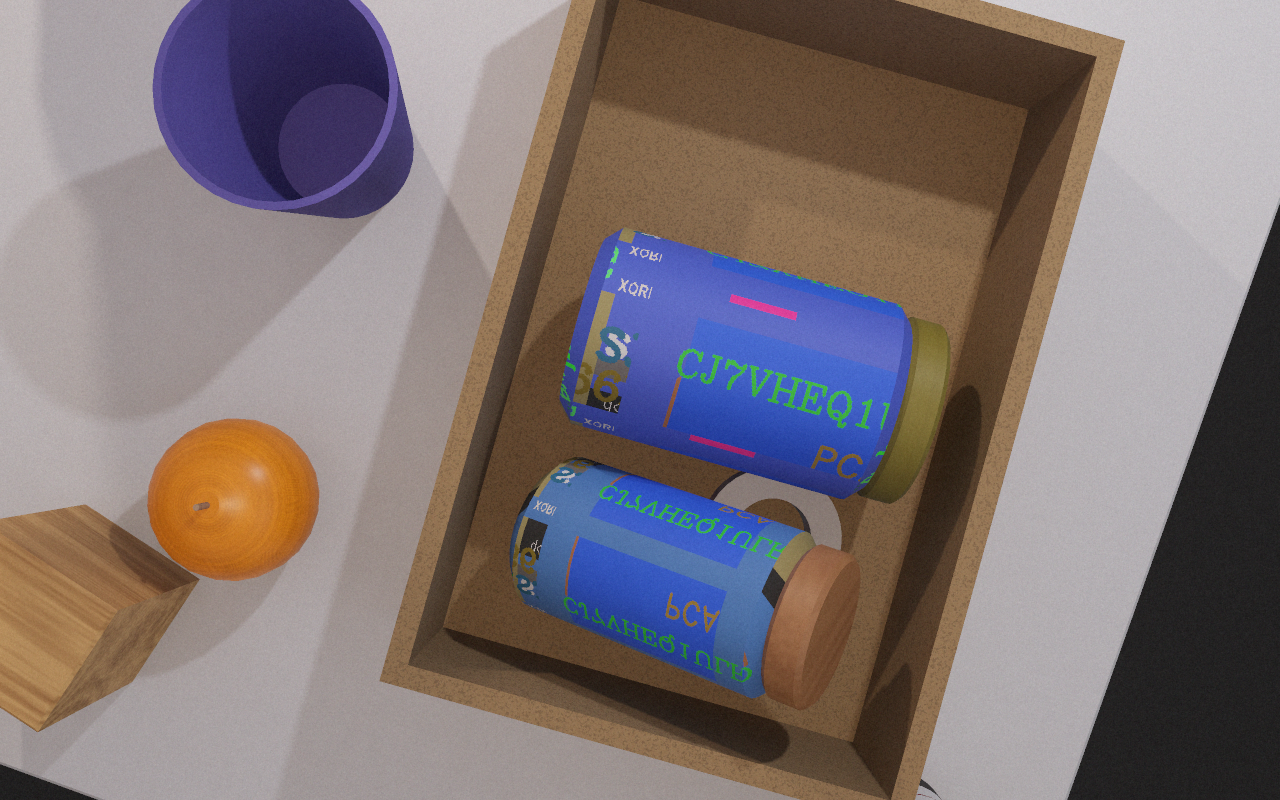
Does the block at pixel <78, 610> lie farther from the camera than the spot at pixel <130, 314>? no
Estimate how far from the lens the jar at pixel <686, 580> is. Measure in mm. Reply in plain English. The camera depth at the jar at pixel <686, 580> is 392 millimetres.
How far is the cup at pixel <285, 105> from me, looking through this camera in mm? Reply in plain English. Looking through the camera, the cup at pixel <285, 105> is about 475 millimetres away.
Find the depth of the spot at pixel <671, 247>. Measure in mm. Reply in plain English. From the look of it, the spot at pixel <671, 247> is 421 millimetres from the camera.
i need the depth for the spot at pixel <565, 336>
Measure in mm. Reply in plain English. The image puts the spot at pixel <565, 336> at a depth of 480 millimetres.
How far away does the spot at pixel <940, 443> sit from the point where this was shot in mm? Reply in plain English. The distance from the camera to the spot at pixel <940, 443> comes out to 473 millimetres.
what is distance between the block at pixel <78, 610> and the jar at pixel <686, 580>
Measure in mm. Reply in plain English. The Euclidean distance from the block at pixel <78, 610> to the jar at pixel <686, 580> measures 221 millimetres.
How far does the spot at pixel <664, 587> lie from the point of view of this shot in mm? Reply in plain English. The z-distance from the camera to the spot at pixel <664, 587> is 394 millimetres.
